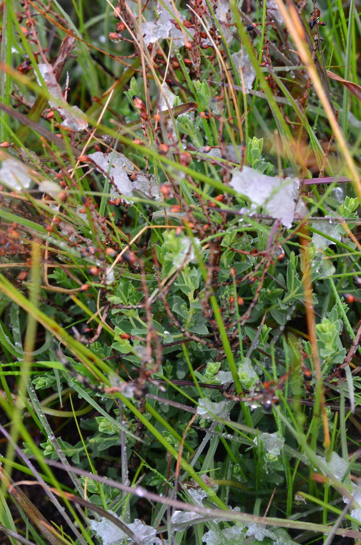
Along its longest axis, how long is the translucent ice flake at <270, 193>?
34 millimeters
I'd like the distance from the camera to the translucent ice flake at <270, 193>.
259 millimeters
